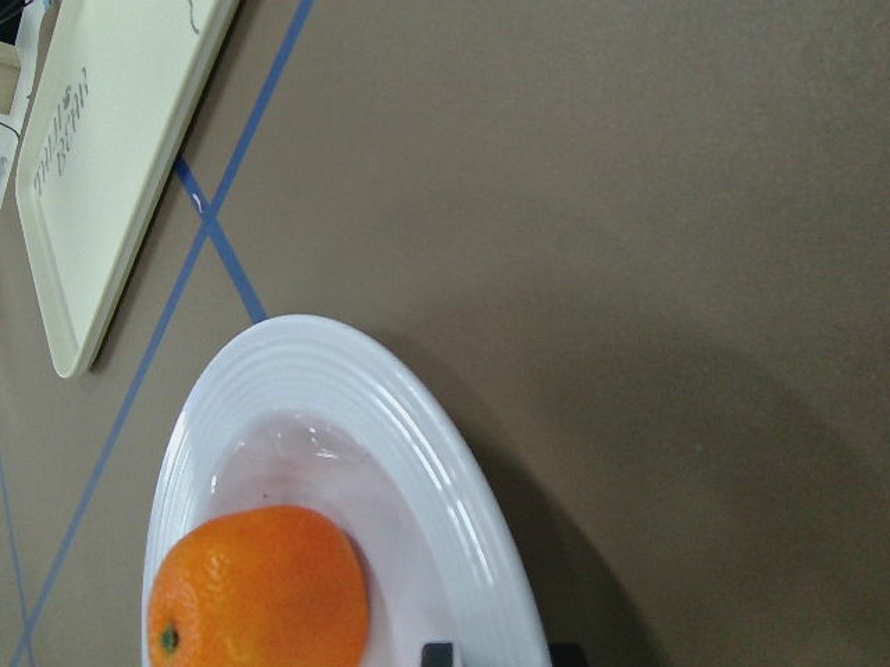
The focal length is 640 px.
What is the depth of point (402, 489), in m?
0.16
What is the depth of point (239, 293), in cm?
30.4
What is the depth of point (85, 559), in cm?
42.6
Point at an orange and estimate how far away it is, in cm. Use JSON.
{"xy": [260, 587], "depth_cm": 17.3}
